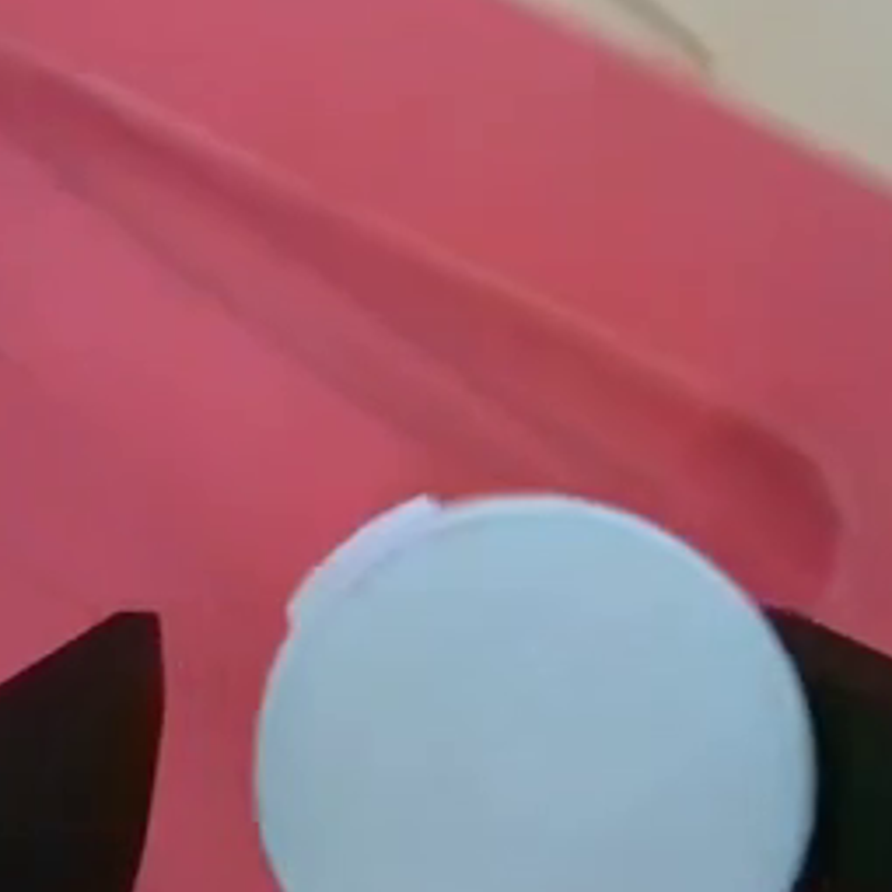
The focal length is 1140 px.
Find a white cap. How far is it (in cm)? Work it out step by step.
Location: (536, 757)
Edge pixels: (257, 773), (813, 773)
Apparent size = 813 - 257 = 556 px
True size ≈ 4.3 cm
Distance = focal length * true size / apparent size = 1140 * 4.3 / 556 = 8.8 cm
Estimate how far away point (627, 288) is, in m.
0.164
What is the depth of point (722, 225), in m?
0.166
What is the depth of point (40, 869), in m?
0.077
